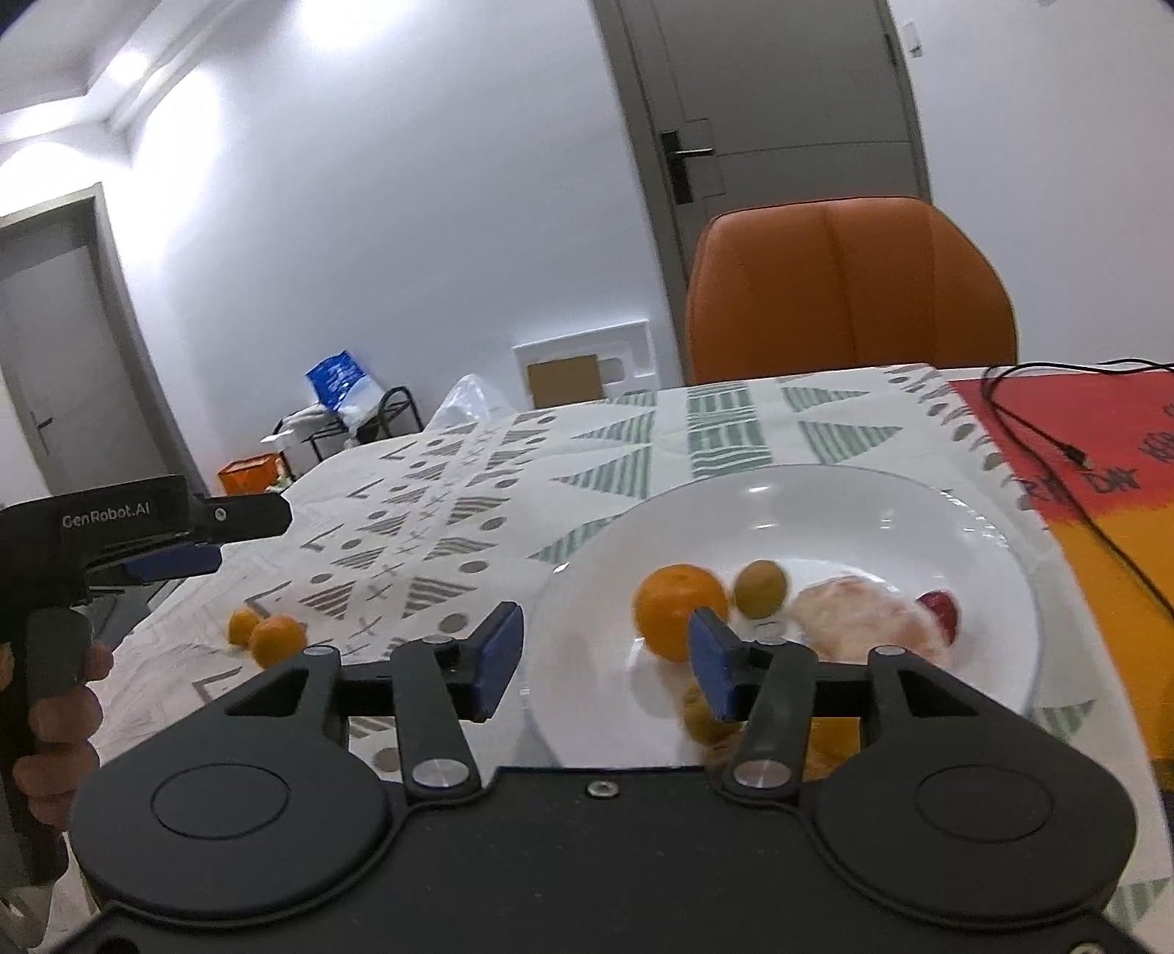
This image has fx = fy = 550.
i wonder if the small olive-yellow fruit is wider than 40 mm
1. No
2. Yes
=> 1
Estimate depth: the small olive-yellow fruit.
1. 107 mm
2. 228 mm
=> 2
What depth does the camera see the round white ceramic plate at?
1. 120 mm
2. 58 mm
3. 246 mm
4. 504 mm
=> 3
